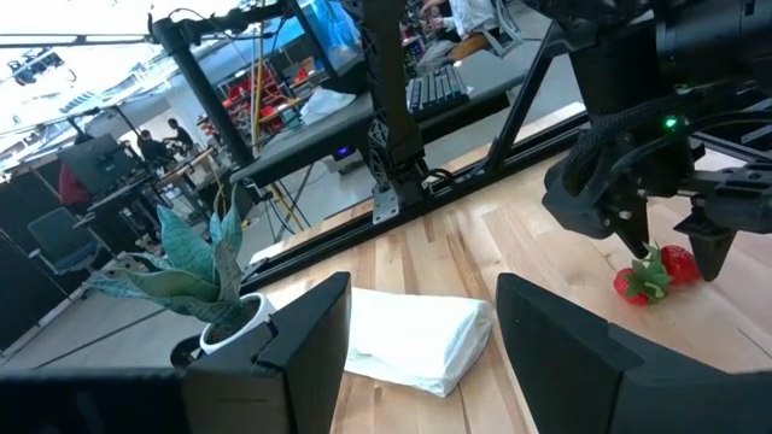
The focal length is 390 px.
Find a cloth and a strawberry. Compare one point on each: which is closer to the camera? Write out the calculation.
Cloth: at (74, 193), depth ≈ 387.1 cm
Strawberry: at (679, 263), depth ≈ 32.2 cm
Depths: 32.2 < 387.1
Closer to the camera: strawberry
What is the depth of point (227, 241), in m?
0.450
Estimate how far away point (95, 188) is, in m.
3.794
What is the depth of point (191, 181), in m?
4.389
